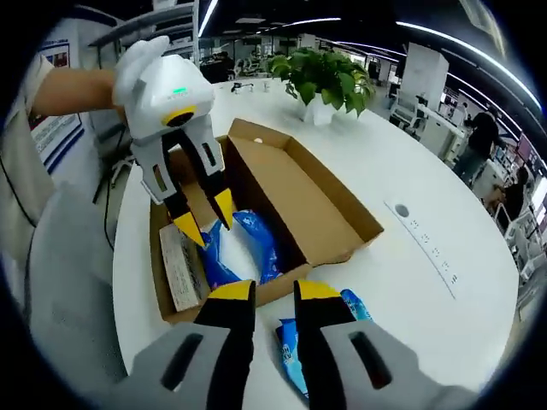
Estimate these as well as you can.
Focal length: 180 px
how far away is the white table at column 427, row 171 from the camera in this shot
Give it in inches. 18.5 inches.
How far does the spot at column 134, row 101 lie from the point of view of this shot? Give it in inches. 3.3 inches.
How far is the spot at column 426, row 221 from me, looking through this camera? Give it in inches. 12.3 inches.
distance from camera to the spot at column 156, row 131? Give it in inches. 4.2 inches.
The spot at column 399, row 302 or the spot at column 376, row 149, which one's closer? The spot at column 399, row 302.
What is the depth value of the spot at column 300, row 251? Give it in inches. 6.9 inches.
Tell me how far into the scene the spot at column 167, row 120 sits, measured from the camera. Give it in inches. 3.8 inches.
